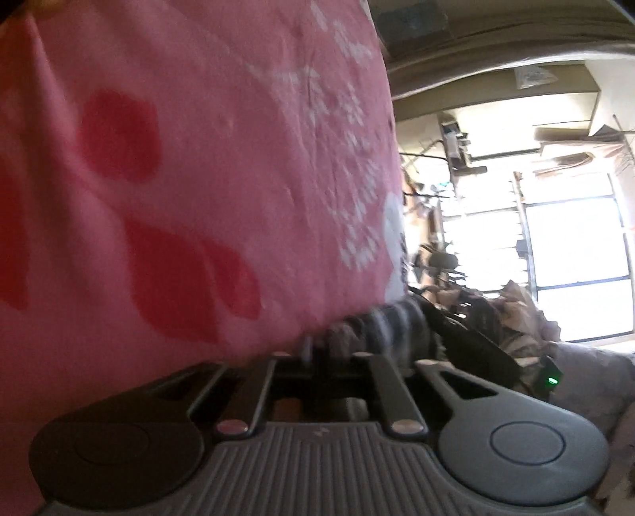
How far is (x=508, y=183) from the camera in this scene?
8.348 feet

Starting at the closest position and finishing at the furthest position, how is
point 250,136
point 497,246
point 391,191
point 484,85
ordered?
point 250,136
point 391,191
point 484,85
point 497,246

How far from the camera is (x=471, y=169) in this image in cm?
164.5

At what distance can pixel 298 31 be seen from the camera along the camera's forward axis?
197mm

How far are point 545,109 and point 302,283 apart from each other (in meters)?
2.218

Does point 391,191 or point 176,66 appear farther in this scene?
point 391,191

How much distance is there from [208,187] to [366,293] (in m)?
0.160

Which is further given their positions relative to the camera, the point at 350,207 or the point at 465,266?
the point at 465,266

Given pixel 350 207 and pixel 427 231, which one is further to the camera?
pixel 427 231

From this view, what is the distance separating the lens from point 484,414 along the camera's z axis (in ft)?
0.198

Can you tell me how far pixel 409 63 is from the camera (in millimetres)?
1281

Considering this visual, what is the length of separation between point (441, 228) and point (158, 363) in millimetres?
3125

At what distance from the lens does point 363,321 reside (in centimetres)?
20.3

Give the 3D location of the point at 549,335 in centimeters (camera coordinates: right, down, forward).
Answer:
(121.7, 32.8, 120.4)

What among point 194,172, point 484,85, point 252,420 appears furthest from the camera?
point 484,85

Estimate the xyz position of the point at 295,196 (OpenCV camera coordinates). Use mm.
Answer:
(-15, -47, 176)

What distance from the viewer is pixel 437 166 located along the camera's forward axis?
214.8 centimetres

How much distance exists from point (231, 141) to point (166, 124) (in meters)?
0.039

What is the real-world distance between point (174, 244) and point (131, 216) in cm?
2.1

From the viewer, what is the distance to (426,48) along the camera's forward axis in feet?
3.995

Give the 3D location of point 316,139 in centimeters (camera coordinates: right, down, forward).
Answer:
(-0.3, -9.9, 20.4)

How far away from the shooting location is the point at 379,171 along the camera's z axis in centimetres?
30.2

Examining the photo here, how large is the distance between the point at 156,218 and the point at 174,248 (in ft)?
0.045
